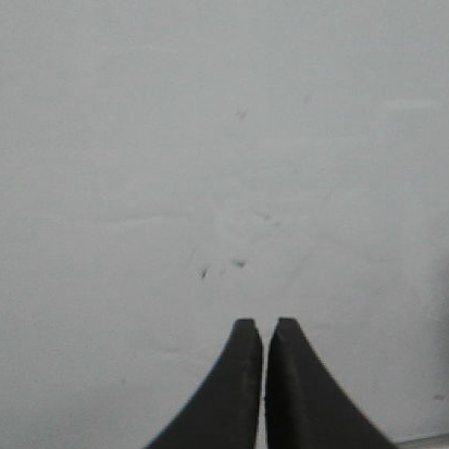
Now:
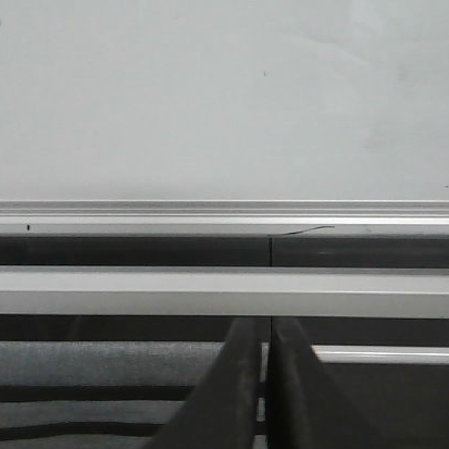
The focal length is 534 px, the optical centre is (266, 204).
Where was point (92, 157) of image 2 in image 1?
out of view
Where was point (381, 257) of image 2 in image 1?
out of view
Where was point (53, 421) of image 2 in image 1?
out of view
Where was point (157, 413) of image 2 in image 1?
out of view
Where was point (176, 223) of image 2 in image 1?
out of view
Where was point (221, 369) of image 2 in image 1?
on the gripper
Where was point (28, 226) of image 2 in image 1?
out of view
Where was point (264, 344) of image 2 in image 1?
on the gripper
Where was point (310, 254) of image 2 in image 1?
out of view
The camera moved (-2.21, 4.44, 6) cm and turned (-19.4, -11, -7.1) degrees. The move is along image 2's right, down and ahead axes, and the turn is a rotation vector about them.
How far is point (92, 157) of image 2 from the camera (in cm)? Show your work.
Same point in image 1: out of view, so can't triangulate
Depth by eye ≈ 22.3 cm
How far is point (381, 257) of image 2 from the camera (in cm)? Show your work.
Same point in image 1: out of view, so can't triangulate
Depth by eye ≈ 25.3 cm
